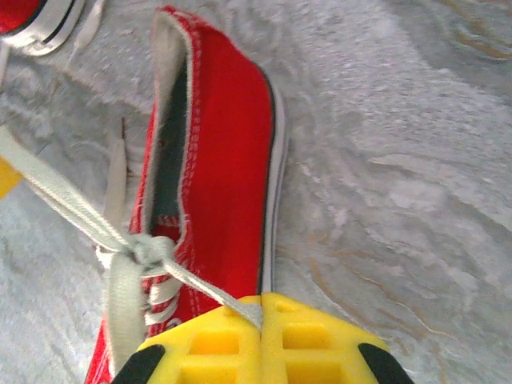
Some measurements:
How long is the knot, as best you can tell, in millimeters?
12 mm
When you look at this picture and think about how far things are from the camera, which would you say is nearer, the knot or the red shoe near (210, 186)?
The knot
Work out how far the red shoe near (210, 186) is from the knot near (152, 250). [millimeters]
45 mm
